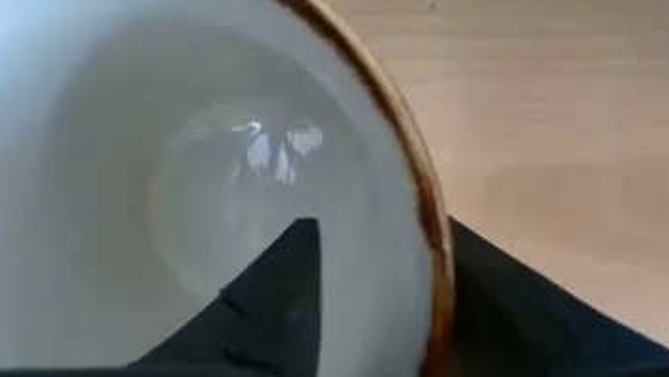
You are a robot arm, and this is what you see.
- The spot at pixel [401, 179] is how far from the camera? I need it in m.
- Its depth is about 0.080 m.
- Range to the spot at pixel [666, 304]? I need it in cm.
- It's 18.9 cm away.
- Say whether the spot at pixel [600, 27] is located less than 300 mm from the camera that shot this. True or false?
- true
